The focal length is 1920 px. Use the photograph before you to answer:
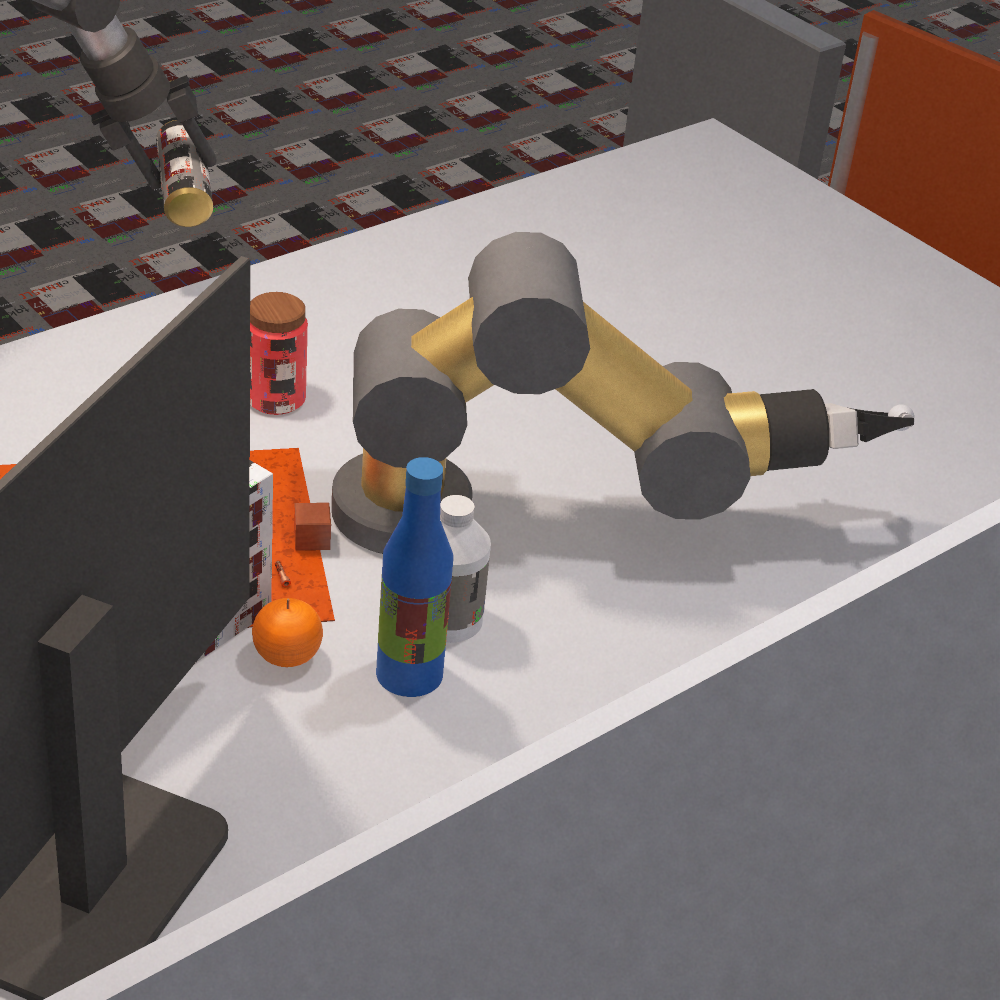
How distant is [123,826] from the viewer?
4.827 feet

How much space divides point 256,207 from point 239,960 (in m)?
2.993

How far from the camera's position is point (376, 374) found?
5.698 feet

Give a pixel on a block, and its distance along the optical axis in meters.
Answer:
(312, 526), 1.813 meters

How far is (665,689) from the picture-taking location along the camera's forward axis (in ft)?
4.323

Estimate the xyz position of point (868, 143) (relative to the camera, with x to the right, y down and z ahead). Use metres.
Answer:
(0.579, -0.561, 3.012)

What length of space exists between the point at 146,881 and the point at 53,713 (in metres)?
0.214

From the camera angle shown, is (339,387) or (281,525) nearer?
(281,525)

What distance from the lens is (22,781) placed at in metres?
1.346

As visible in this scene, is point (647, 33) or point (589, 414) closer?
point (589, 414)

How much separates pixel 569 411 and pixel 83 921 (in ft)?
2.709

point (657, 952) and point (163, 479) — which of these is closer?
point (163, 479)

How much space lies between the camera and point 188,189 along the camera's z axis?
2.059 meters

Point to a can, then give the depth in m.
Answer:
(182, 177), 2.071 m

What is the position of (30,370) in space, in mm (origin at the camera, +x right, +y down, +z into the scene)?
(-497, -137, 2028)

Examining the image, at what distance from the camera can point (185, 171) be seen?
2.078 metres

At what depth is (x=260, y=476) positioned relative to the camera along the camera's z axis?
165.4 centimetres

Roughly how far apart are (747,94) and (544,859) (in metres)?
2.248

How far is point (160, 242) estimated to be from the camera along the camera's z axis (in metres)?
3.842
